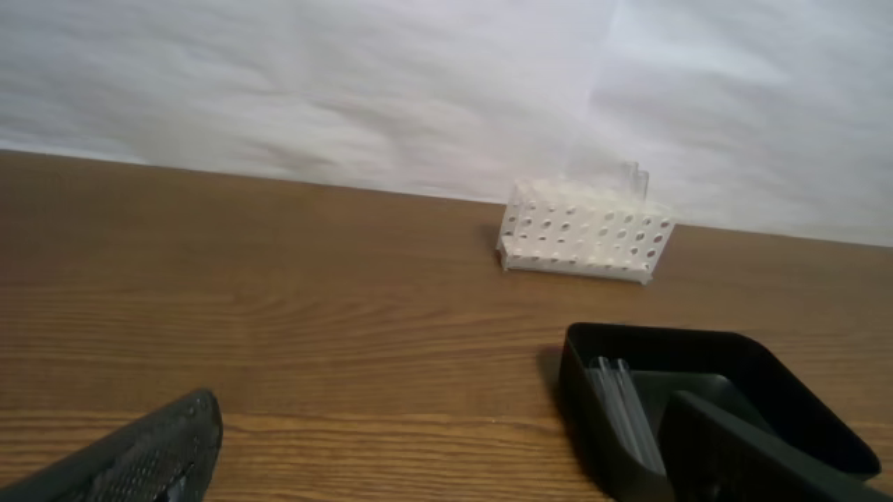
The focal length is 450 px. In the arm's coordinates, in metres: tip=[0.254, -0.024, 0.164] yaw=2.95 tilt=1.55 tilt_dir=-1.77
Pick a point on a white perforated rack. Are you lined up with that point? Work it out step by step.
White perforated rack: at (583, 230)
Spot straight below the gripper: below the picture
Gap right in the picture ≈ 0.156 m
Gap up in the picture ≈ 0.386 m
Picture right, in the arm's axes = (cos(yaw), sin(yaw)) = (cos(2.95), sin(2.95)) = (-0.982, 0.190)
Picture up, in the arm's axes = (-sin(yaw), cos(yaw)) = (-0.190, -0.982)
Move = gap right · picture right + gap up · picture up = 0.156 · (-0.982, 0.190) + 0.386 · (-0.190, -0.982) = (-0.227, -0.349) m
Target = tip + move = (0.254, -0.024) + (-0.227, -0.349) = (0.027, -0.373) m
Distance to move = √((-0.227)² + (-0.349)²) = 0.416 m
Lined up (within 0.02 m)? 0.416 ≥ 0.02, so no
